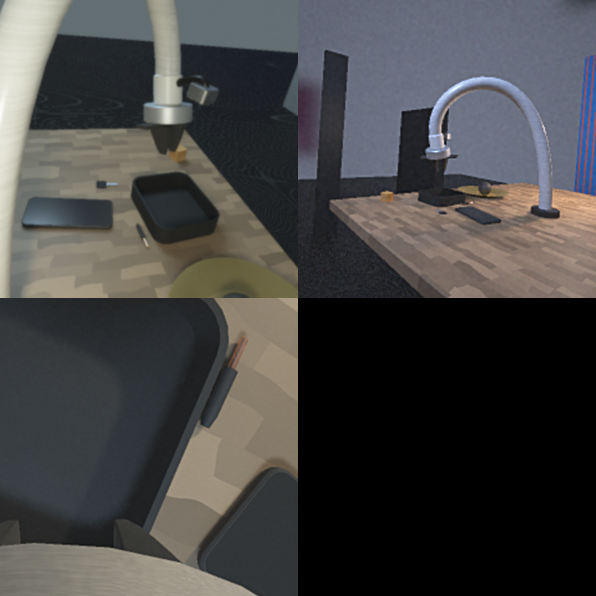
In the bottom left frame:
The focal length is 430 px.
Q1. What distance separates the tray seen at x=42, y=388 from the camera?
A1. About 0.208 metres.

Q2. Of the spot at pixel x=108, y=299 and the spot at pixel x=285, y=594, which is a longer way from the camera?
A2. The spot at pixel x=285, y=594.

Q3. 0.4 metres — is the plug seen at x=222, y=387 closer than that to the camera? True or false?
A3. True.

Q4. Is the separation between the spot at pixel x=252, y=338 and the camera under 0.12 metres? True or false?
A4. False.

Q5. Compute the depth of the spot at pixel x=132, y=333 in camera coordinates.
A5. About 0.217 metres.

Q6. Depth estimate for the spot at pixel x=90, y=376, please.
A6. About 0.214 metres.

